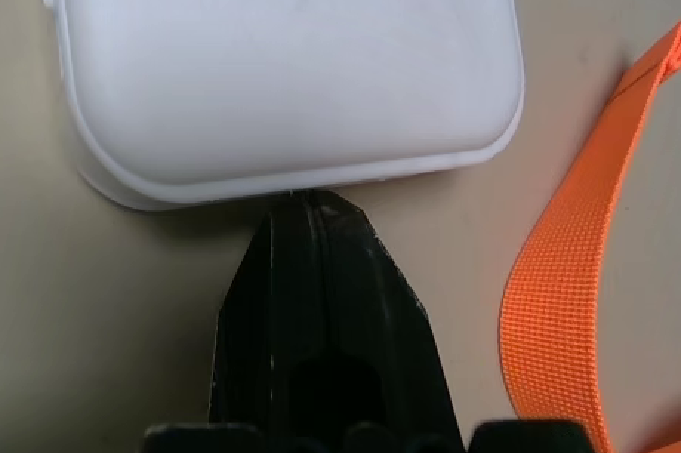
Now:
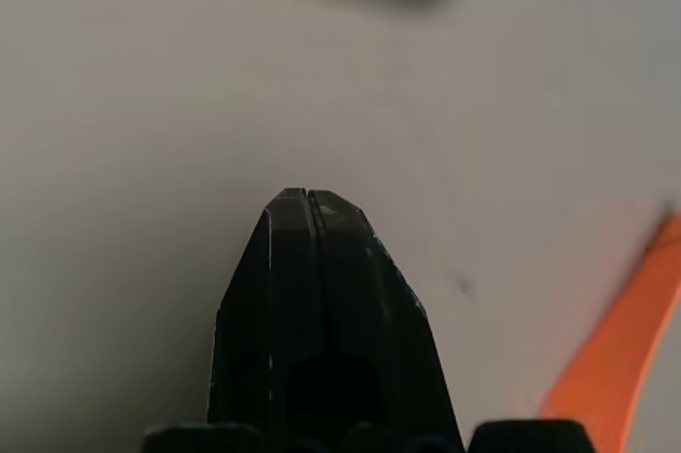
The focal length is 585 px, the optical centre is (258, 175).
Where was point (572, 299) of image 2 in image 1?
[537, 149]
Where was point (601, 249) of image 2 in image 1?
[562, 98]
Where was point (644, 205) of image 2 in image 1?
[601, 53]
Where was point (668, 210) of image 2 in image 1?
[625, 58]
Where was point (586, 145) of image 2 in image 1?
out of view
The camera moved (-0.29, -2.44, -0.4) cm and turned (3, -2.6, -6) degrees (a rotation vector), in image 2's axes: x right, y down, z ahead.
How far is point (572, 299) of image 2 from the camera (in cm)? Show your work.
In image 1: (537, 149)
Lens distortion: small
Corrected for the turn = (537, 149) rotated by (-3, 2.6, 6) degrees = (570, 211)
Disparity in y = 211 − 299 = -88 px
Pixels from centre = 211 − 175 = 36 px
Depth = (focal length × move down − pixels from centre × move ahead) / disparity = (585 × (-2.44) − 36 × (-0.4)) / (-88) = (-1427.4 − (-14.4)) / (-88) = -1413 / (-88) = 16.1 cm
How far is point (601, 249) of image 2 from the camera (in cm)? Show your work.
In image 1: (562, 98)
Lens distortion: small
Corrected for the turn = (562, 98) rotated by (-3, 2.6, 6) degrees = (600, 162)
Disparity in y = 162 − 249 = -87 px
Pixels from centre = 162 − 175 = -13 px
Depth = (focal length × move down − pixels from centre × move ahead) / disparity = (585 × (-2.44) − (-13) × (-0.4)) / (-87) = (-1427.4 − 5.2) / (-87) = -1432.6 / (-87) = 16.5 cm
